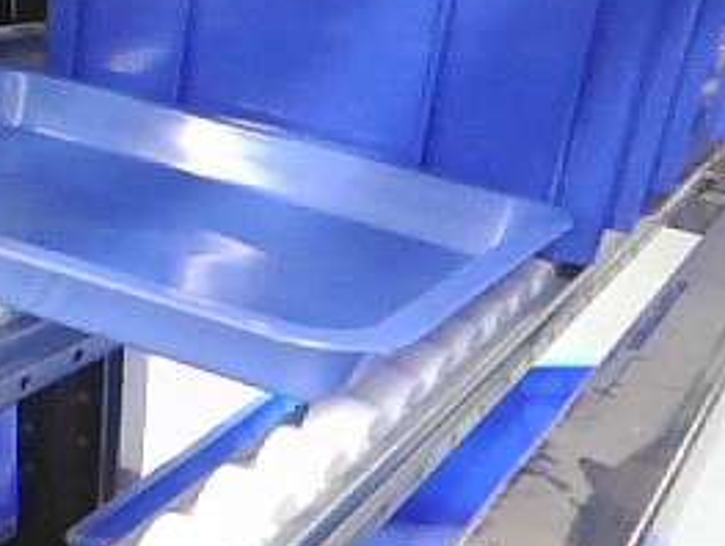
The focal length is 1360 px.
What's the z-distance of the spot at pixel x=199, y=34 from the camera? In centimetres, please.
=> 71.5 cm
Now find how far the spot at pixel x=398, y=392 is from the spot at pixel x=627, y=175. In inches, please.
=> 8.8 in
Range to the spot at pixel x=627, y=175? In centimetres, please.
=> 66.6 cm
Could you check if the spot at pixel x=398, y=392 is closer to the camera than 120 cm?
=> Yep
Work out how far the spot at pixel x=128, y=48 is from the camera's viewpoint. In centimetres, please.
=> 73.4 cm
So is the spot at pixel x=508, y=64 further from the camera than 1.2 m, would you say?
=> Nope
